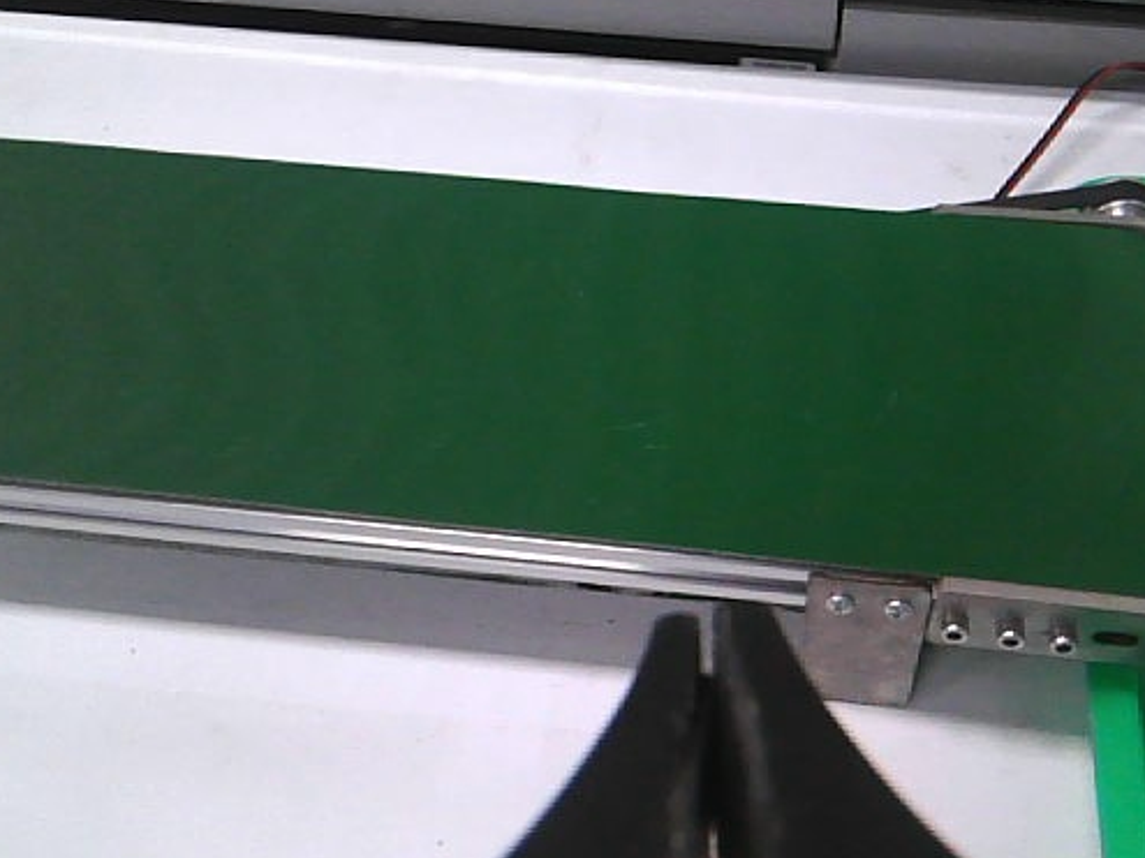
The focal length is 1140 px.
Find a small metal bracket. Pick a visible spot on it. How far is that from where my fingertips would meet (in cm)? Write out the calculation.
Where the fingertips would meet: pixel (734, 699), depth ~ 11.7 cm
Small metal bracket: pixel (863, 620), depth ~ 31.4 cm
Ahead = object depth - fingertip depth = 31.4 - 11.7 = 19.7 cm
Right of the fingertips ~ 4.1 cm
Down from the fingertips ~ 3.3 cm
Distance = sqrt(ahead**2 + right**2 + down**2) = sqrt(19.7**2 + 4.1**2 + 3.3**2) = 20.4 cm
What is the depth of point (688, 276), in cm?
37.6
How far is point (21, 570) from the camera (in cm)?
38.6
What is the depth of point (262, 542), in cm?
32.4
